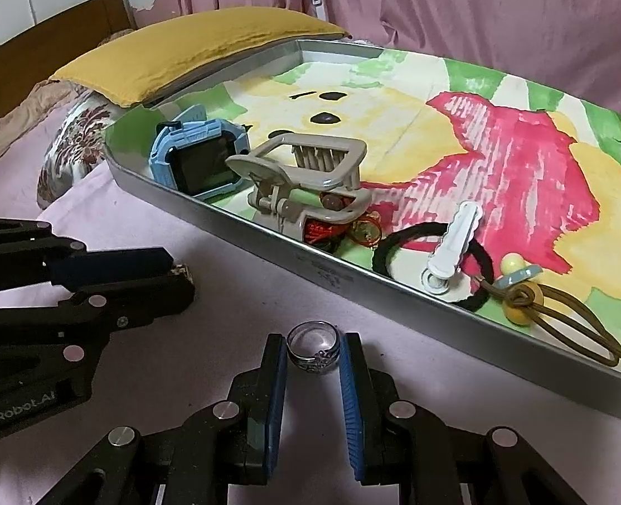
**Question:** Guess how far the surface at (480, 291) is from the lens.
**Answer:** 135 mm

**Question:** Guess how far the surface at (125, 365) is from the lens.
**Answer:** 130 mm

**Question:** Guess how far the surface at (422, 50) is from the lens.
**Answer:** 1094 mm

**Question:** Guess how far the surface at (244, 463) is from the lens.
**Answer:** 63 mm

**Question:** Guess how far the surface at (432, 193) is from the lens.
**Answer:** 182 mm

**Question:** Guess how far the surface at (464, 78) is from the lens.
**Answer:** 257 mm

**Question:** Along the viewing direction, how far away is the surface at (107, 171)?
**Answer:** 233 mm

